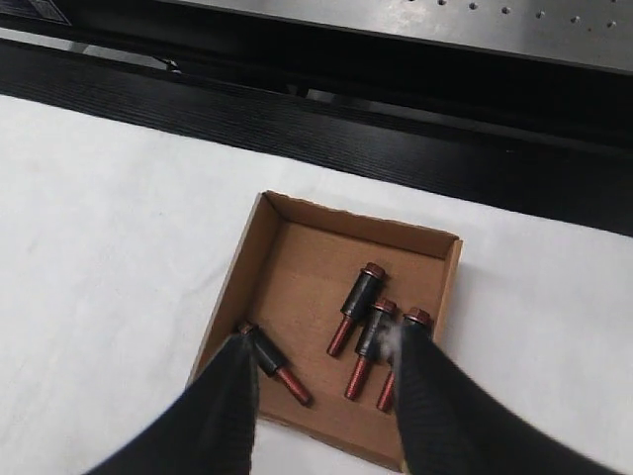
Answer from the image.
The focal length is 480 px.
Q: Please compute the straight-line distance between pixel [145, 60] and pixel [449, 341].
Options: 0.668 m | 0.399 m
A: 0.399 m
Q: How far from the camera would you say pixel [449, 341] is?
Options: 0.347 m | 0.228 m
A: 0.347 m
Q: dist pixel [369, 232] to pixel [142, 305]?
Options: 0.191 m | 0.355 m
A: 0.191 m
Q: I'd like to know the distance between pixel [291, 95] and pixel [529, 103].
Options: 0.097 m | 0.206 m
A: 0.206 m
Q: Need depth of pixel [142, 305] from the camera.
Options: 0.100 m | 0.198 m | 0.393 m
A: 0.393 m
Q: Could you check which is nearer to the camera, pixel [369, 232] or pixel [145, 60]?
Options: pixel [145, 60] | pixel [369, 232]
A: pixel [369, 232]
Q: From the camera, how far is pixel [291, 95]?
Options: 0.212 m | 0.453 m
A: 0.453 m
